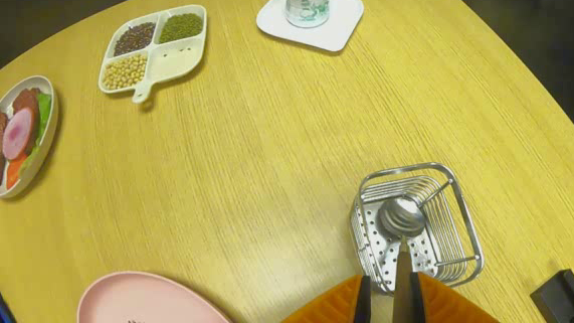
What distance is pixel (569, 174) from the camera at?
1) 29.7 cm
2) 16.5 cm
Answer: 1
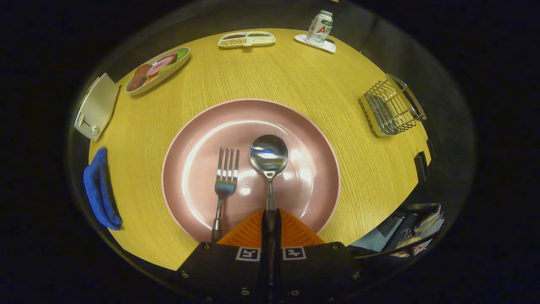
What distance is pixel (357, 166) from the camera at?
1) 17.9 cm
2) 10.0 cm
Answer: 1
